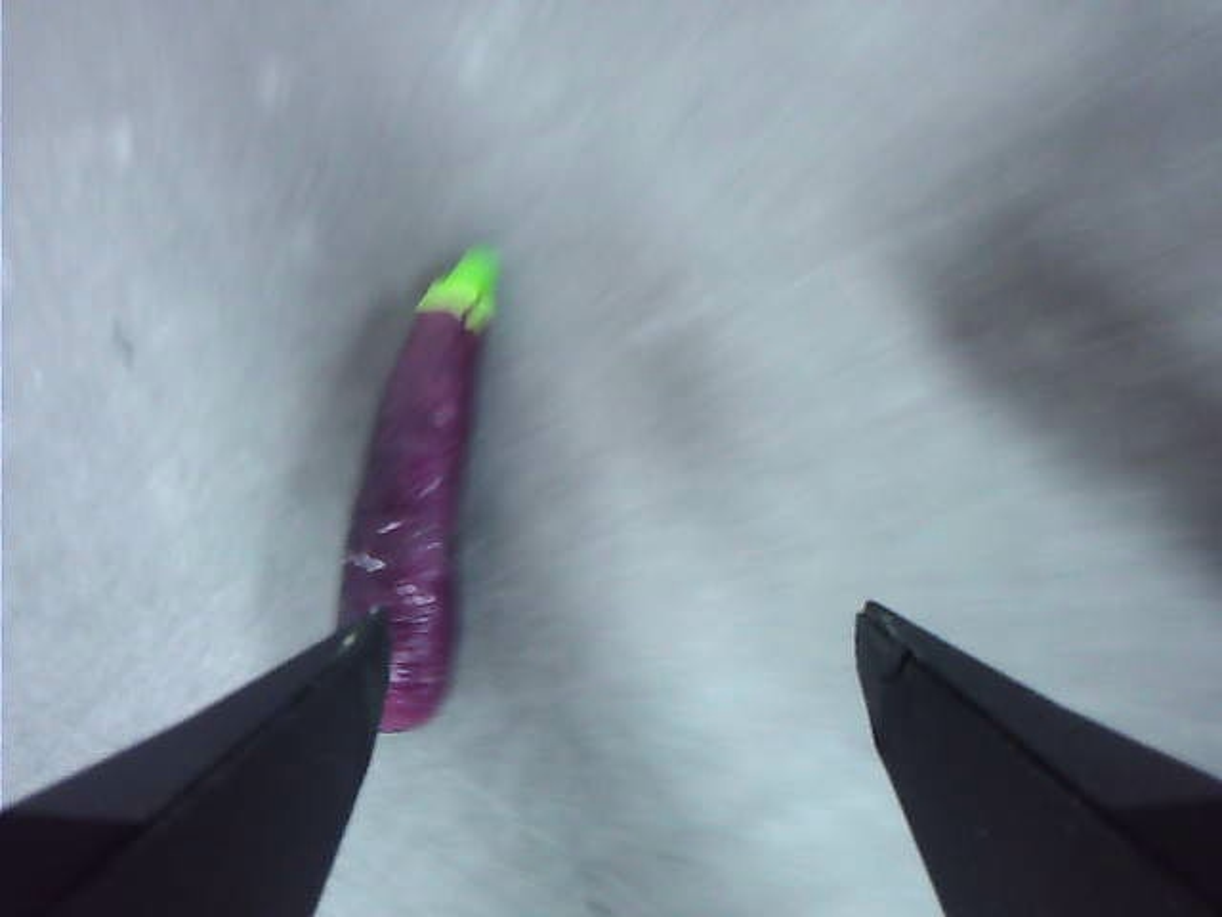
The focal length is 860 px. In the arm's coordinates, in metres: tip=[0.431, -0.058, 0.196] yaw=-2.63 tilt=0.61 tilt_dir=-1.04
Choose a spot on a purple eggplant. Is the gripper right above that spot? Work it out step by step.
Purple eggplant: at (405, 514)
Going straight down, the gripper lands at: (637, 664)
Gap right in the image ~ -0.074 m
Gap up in the image ~ 0.047 m
Image right, in the arm's axes = (cos(yaw), sin(yaw)) = (cos(-2.63), sin(-2.63)) = (-0.872, -0.490)
Image up, in the arm's axes = (-sin(yaw), cos(yaw)) = (0.490, -0.872)
Move = gap right * image right + gap up * image up = -0.074 * (-0.872, -0.490) + 0.047 * (0.490, -0.872) = (0.088, -0.005) m
New position = tip + move = (0.431, -0.058) + (0.088, -0.005) = (0.519, -0.063) m
Distance to move = sqrt(0.088**2 + (-0.005)**2) = 0.088 m
Lined up (within 0.02 m)? 0.088 >= 0.02, so no
